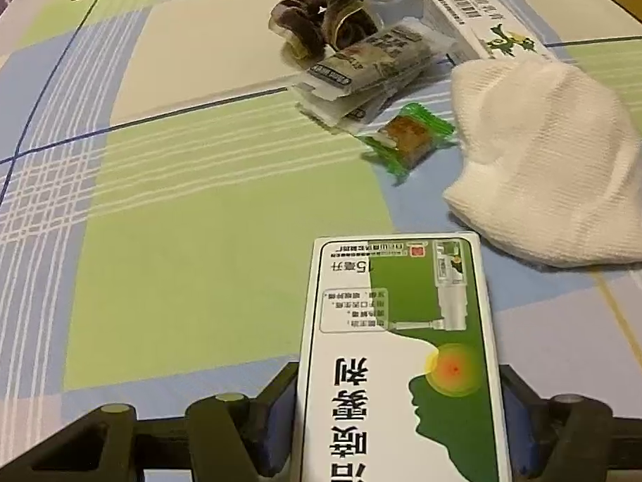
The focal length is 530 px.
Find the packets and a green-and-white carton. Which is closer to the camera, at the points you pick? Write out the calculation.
Packets: at (364, 71), depth: about 26.5 cm
Green-and-white carton: at (405, 363), depth: about 13.9 cm
Comparison: 13.9 < 26.5
Answer: green-and-white carton
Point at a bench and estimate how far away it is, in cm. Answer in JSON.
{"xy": [132, 222], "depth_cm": 23.2}
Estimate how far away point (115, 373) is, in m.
0.180
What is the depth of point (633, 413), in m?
0.165
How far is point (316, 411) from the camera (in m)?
0.130
